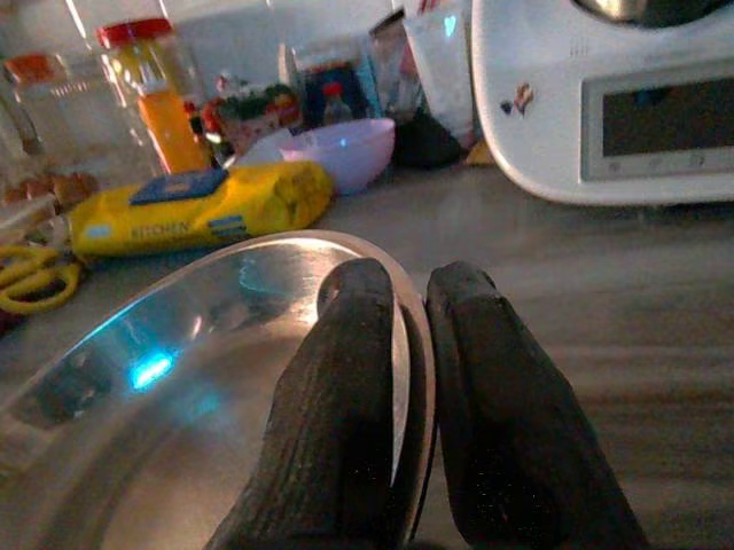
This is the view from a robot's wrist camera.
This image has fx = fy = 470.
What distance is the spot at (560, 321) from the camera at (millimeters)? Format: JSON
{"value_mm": 242}
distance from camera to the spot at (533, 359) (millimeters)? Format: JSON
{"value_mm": 67}
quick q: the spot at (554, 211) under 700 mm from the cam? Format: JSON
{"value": true}
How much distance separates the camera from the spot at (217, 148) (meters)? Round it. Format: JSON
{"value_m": 0.61}
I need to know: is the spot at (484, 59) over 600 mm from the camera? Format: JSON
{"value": false}
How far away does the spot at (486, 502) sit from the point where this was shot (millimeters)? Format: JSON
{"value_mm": 63}
